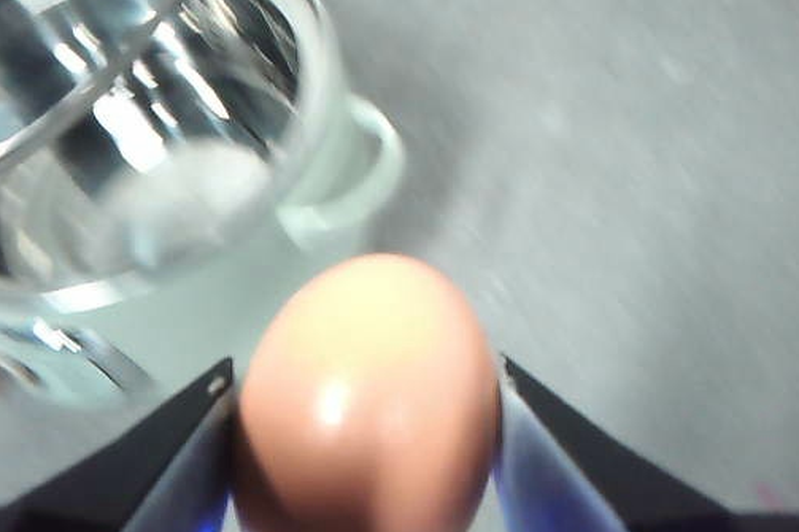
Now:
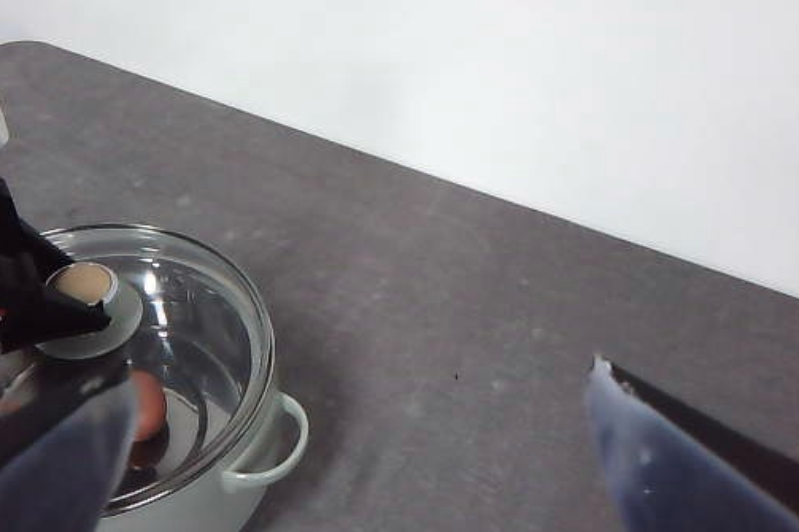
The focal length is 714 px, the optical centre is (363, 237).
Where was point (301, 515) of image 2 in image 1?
hidden
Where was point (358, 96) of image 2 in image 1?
out of view
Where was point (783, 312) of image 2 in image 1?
out of view
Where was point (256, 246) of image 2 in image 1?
out of view
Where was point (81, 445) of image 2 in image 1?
on the gripper
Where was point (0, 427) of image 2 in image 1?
on the gripper
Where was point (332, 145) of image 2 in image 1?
out of view
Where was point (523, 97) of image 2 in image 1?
out of view
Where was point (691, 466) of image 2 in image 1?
on the gripper
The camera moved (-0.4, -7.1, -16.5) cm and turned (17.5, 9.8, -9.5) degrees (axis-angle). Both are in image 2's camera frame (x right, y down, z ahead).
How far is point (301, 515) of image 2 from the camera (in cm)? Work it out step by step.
Match in image 1: hidden, so can't triangulate
Estimated depth ≈ 56.4 cm
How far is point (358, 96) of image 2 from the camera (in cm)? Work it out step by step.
Match in image 1: out of view, so can't triangulate
Estimated depth ≈ 89.0 cm
